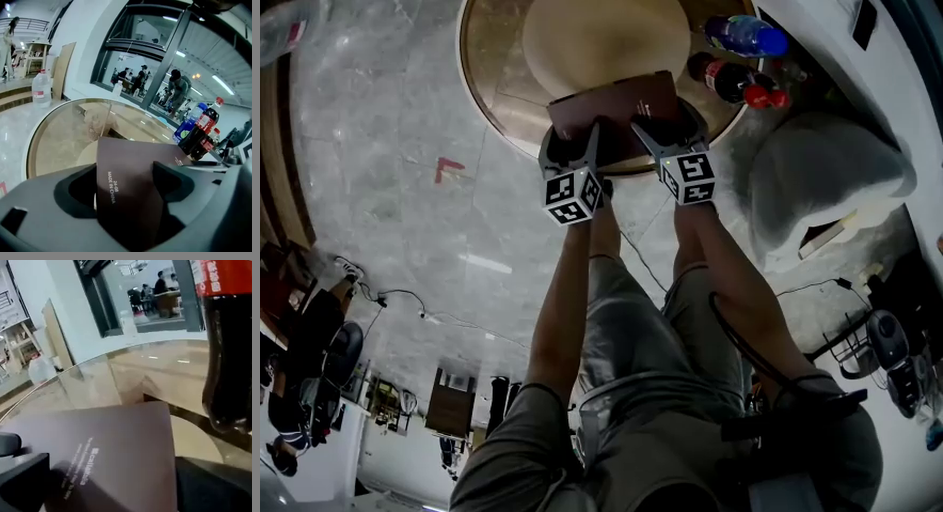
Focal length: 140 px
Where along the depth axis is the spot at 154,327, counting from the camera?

0.89 m or so.

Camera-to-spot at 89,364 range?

Its depth is about 0.49 m.

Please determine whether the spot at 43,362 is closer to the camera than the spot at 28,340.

yes

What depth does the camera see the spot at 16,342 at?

Estimated at 1.79 m.

